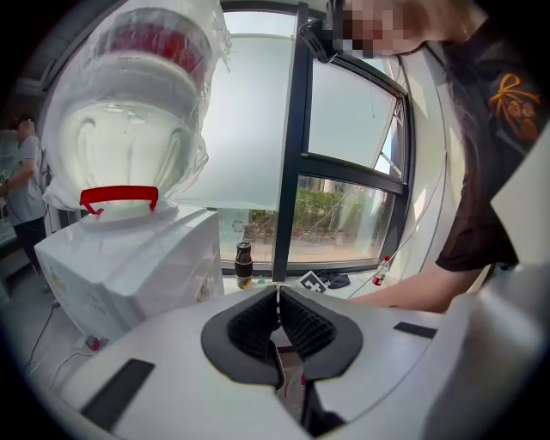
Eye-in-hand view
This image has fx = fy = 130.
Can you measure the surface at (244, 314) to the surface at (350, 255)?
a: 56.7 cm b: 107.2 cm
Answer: b
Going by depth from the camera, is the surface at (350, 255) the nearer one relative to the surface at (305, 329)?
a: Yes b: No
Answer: b
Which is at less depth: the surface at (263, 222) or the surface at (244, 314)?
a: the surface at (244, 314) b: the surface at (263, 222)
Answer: a
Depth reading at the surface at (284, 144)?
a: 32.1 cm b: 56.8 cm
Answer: b
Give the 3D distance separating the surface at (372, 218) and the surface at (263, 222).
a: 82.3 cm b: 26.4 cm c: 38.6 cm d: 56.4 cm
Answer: a
